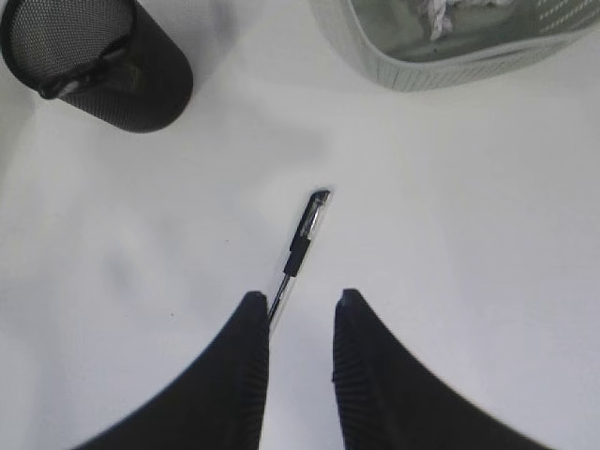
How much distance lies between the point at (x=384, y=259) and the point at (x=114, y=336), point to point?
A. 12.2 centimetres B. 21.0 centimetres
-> B
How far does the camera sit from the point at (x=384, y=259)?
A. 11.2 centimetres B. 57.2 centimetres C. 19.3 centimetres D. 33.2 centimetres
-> D
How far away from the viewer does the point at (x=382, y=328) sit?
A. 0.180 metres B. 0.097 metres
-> B
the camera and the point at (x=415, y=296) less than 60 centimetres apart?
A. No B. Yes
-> B
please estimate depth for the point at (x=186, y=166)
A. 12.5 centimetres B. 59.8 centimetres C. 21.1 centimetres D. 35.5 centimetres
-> D
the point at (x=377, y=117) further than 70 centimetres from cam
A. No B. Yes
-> A
